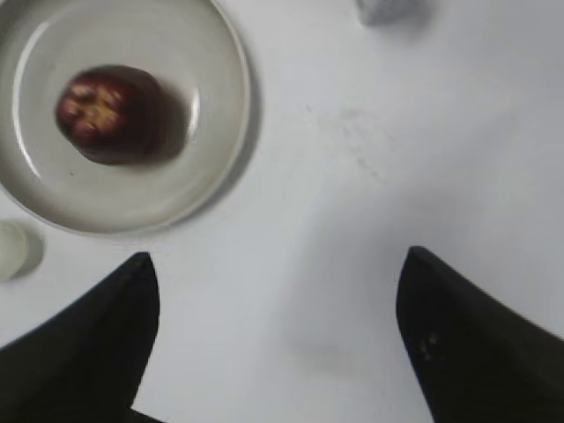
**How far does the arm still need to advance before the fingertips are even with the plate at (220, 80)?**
about 23.6cm

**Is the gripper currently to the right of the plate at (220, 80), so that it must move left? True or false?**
true

